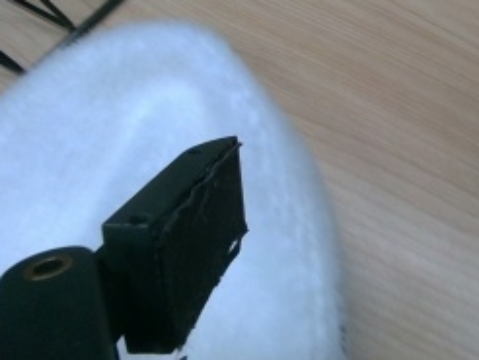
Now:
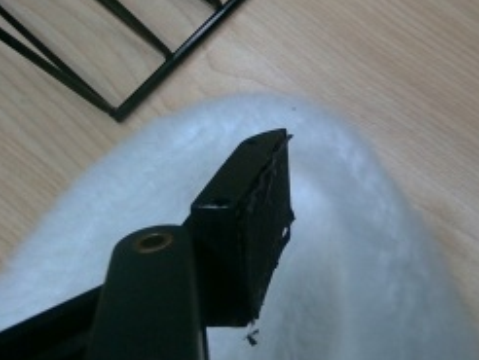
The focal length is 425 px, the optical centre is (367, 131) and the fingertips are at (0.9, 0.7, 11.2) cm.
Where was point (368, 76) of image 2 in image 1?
[236, 31]
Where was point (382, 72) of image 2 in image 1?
[247, 27]
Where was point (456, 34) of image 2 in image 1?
out of view
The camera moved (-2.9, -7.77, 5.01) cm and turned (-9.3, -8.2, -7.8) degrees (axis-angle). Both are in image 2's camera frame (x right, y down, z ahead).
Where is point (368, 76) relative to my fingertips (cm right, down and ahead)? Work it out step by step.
In image 1: (236, 31)
Lens distortion: small
Without the rotation = (236, 31) rotated by (9.3, 8.2, 7.8) degrees = (314, -54)
Parallax in y = -54 − 76 = -130 px
Pixels from centre = -54 − 131 = -185 px
Depth = (focal length × move down − pixels from centre × move ahead) ÷ parallax = (425 × (-7.77) − (-185) × 5.01) ÷ (-130) = (-3302.25 − (-926.85)) ÷ (-130) = -2375.4 ÷ (-130) = 18.3 cm
Right of the camera = (x − centre x) × depth ÷ focal length = (368 − 367) × 18.3 ÷ 425 = 0.0 cm
Down from the camera = (y − centre y) × depth ÷ focal length = (76 − 131) × 18.3 ÷ 425 = -2.4 cm
Offset = (right, down, depth) − fingertips = (0.0, -2.4, 18.3) − (0.9, 0.7, 11.2) = (-0.9, -3.1, 7.1) cm
If I closed now, would that point be between the fingertips? no
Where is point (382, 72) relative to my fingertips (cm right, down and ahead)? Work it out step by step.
In image 1: (247, 27)
Lens distortion: small
Without the rotation = (247, 27) rotated by (9.3, 8.2, 7.8) degrees = (326, -58)
Parallax in y = -58 − 72 = -130 px
Pixels from centre = -58 − 131 = -189 px
Depth = (focal length × move down − pixels from centre × move ahead) ÷ parallax = (425 × (-7.77) − (-189) × 5.01) ÷ (-130) = (-3302.25 − (-946.89)) ÷ (-130) = -2355.36 ÷ (-130) = 18.1 cm
Right of the camera = (x − centre x) × depth ÷ focal length = (382 − 367) × 18.1 ÷ 425 = 0.6 cm
Down from the camera = (y − centre y) × depth ÷ focal length = (72 − 131) × 18.1 ÷ 425 = -2.5 cm
Offset = (right, down, depth) − fingertips = (0.6, -2.5, 18.1) − (0.9, 0.7, 11.2) = (-0.3, -3.2, 6.9) cm
If I closed now, would that point be between the fingertips? no
